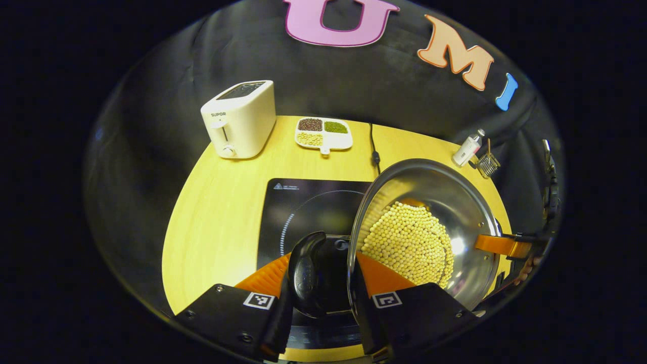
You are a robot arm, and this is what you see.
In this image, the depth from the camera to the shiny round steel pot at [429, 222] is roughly 20.9 centimeters.
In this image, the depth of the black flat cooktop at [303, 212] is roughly 24.6 centimeters.
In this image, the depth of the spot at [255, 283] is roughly 8.2 centimeters.
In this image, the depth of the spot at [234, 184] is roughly 31.3 centimeters.
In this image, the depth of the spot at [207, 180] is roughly 30.9 centimeters.
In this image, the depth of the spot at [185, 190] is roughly 28.3 centimeters.
